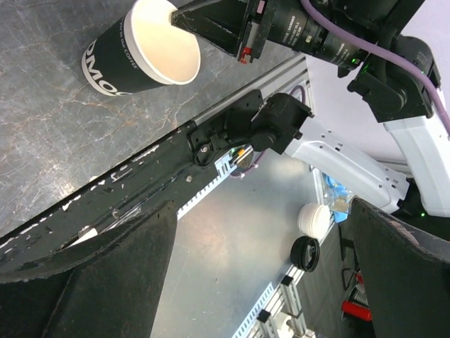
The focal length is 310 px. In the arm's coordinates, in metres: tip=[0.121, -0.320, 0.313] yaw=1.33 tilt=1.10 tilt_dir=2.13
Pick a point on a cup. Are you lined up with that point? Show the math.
Cup: at (140, 57)
Spot straight below the gripper: (31, 155)
Error right in the image ≈ 0.062 m
Error up in the image ≈ 0.096 m
Image right, in the arm's axes = (cos(yaw), sin(yaw)) = (cos(1.33), sin(1.33)) = (0.238, 0.971)
Image up, in the arm's axes = (-sin(yaw), cos(yaw)) = (-0.971, 0.238)
Move = error right · image right + error up · image up = 0.062 · (0.238, 0.971) + 0.096 · (-0.971, 0.238) = (-0.078, 0.083) m
Goal = tip + move = (0.121, -0.320) + (-0.078, 0.083) = (0.043, -0.237) m
Distance to move = √((-0.078)² + 0.083²) = 0.114 m
Lined up (within 0.02 m)? 0.114 ≥ 0.02, so no
